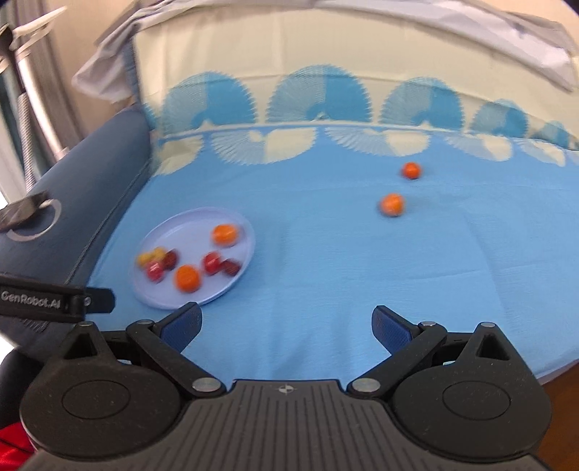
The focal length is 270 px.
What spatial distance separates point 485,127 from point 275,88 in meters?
0.65

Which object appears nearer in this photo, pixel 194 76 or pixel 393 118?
pixel 194 76

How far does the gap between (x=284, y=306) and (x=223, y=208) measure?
0.793 feet

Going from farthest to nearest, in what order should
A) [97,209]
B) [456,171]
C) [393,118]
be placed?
1. [393,118]
2. [456,171]
3. [97,209]

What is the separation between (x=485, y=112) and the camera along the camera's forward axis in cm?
58.9

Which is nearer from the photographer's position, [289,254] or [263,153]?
[289,254]

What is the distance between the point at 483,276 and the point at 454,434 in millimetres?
379

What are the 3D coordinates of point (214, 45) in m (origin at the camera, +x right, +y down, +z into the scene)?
(-0.186, -0.502, 0.536)

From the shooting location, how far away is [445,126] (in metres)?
0.64

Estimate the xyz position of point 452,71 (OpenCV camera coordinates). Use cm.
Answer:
(46.0, -47.8, 53.9)

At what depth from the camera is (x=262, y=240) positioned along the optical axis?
1.388 ft

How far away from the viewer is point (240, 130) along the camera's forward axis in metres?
0.67

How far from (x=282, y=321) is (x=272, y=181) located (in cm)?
30.5

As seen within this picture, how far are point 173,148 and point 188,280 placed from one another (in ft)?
1.56

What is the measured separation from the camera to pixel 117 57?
52.4 cm

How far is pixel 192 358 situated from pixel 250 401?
281 millimetres

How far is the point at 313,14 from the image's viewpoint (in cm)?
48.9

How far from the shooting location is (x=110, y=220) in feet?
1.50

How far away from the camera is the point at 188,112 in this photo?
24.60 inches

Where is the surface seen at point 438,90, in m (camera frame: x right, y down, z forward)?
(0.417, -0.422, 0.579)

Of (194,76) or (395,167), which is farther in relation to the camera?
(194,76)

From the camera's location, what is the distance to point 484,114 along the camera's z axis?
592mm

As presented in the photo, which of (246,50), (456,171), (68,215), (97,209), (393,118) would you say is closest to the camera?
(68,215)
